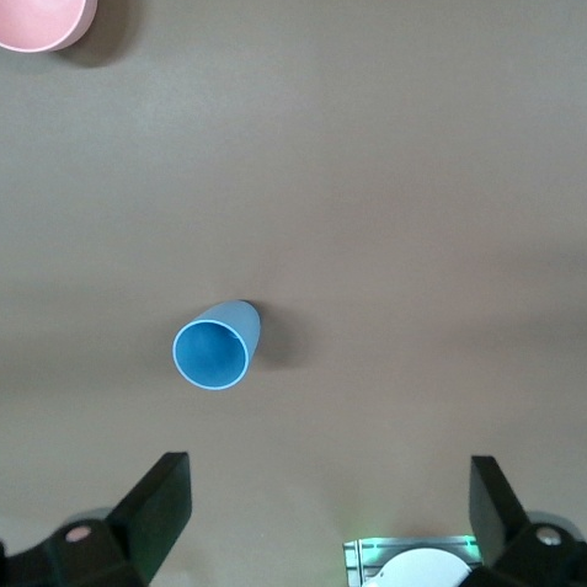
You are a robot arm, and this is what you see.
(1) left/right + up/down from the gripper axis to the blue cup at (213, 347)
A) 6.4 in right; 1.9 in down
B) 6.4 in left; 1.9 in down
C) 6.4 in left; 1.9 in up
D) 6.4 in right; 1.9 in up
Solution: B)
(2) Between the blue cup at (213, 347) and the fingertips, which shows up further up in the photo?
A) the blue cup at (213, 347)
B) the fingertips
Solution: A)
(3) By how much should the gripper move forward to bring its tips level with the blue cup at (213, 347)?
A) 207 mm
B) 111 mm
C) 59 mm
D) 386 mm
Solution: D)
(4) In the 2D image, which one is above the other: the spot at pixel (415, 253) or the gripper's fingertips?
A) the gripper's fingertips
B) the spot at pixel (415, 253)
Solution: B)
